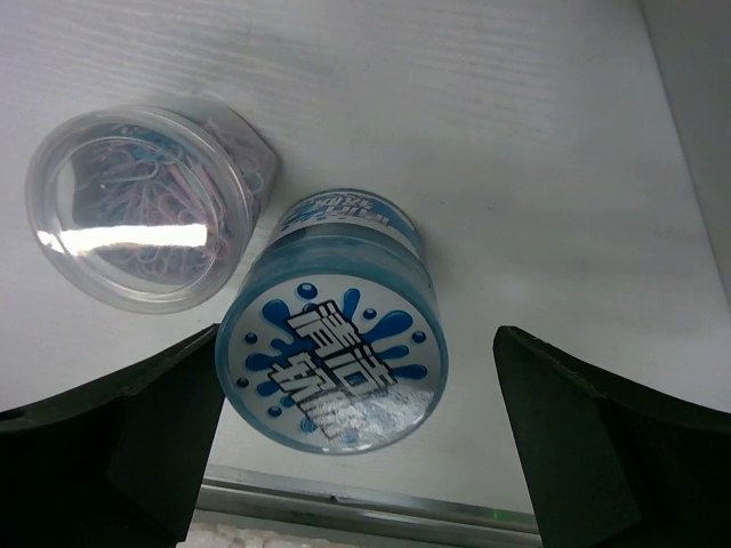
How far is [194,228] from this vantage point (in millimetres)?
127

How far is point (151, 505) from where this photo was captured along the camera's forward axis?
0.095 m

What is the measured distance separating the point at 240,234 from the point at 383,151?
0.066 meters

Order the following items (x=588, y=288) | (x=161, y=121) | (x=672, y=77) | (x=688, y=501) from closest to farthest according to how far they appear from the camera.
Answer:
(x=688, y=501) → (x=161, y=121) → (x=672, y=77) → (x=588, y=288)

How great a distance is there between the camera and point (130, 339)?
201 mm

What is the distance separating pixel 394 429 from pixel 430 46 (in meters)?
0.123

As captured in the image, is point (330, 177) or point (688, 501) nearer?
point (688, 501)

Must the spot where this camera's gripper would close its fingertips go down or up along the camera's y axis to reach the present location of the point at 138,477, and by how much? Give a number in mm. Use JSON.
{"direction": "down", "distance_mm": 21}

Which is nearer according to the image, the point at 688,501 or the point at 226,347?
the point at 688,501

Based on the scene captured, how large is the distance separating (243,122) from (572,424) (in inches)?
5.45

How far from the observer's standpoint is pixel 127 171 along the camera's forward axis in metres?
0.123

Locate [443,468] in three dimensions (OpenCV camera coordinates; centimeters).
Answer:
(4.3, 10.2, 23.2)

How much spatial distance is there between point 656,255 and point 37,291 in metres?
0.259

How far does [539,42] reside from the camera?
14.8cm

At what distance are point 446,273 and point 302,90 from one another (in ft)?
0.291

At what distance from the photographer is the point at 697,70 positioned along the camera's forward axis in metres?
0.132

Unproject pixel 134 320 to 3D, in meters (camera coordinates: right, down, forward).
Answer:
(-0.100, 0.021, 0.197)

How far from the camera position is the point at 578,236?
17.6cm

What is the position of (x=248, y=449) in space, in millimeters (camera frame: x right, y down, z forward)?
(-58, 90, 229)

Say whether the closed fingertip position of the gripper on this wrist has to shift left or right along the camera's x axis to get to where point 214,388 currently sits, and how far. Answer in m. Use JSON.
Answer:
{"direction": "left", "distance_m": 0.044}

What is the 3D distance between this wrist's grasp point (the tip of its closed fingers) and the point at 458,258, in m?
0.057

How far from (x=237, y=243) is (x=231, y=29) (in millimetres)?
77

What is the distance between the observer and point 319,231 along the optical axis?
128 millimetres

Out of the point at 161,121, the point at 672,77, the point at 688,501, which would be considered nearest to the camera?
the point at 688,501

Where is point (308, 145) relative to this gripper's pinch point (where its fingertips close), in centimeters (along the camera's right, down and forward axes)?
(-1.9, -6.7, 1.5)

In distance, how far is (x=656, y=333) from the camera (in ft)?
0.638

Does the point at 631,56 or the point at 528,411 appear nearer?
the point at 528,411
